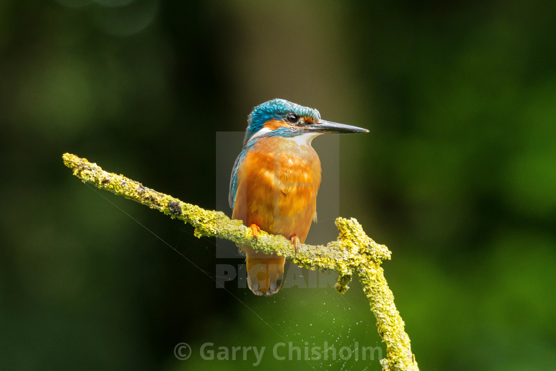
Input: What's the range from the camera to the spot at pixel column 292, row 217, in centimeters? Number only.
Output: 36
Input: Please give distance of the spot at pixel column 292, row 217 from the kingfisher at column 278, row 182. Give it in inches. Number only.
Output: 1
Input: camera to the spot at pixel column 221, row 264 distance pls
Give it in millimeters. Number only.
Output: 328
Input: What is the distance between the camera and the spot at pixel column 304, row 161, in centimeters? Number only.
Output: 34
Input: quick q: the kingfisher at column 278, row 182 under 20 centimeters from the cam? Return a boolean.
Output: False
